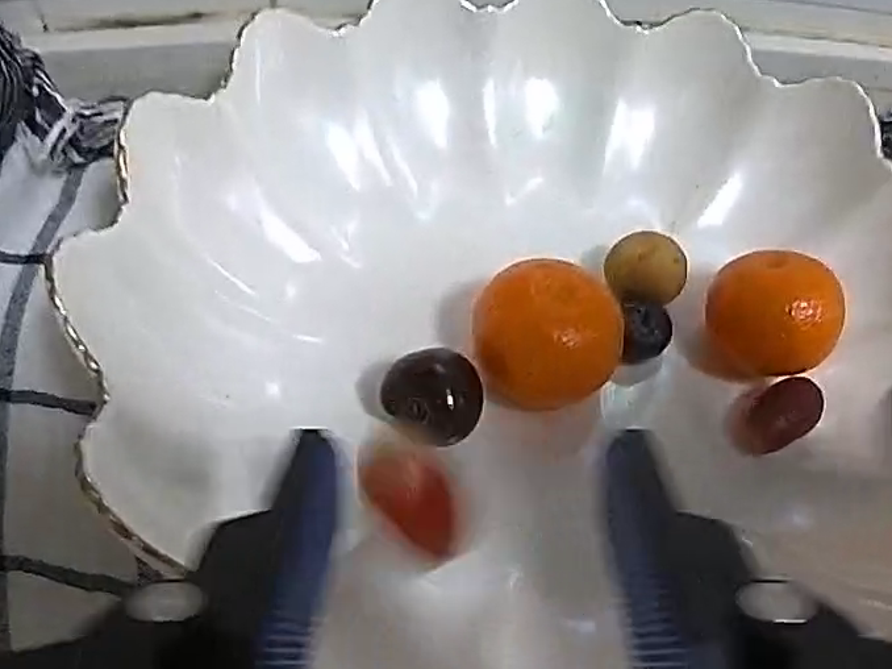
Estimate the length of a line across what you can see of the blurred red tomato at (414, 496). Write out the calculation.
True size ≈ 2.2 cm
Opposite edges: (381, 519), (448, 474)
Size in the image = sqrt((448 - 381)^2 + (519 - 474)^2) = 81 px
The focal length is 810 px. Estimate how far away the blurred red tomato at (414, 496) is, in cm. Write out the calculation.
Distance = focal length * true size / size in the image = 810 * 2.2 / 81 = 22.0 cm
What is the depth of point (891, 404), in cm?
23.6
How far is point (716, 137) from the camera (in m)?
0.312
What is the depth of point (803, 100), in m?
0.294
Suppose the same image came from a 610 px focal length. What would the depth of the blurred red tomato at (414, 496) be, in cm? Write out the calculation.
Distance = focal length * true size / size in the image = 610 * 2.2 / 81 = 16.6 cm
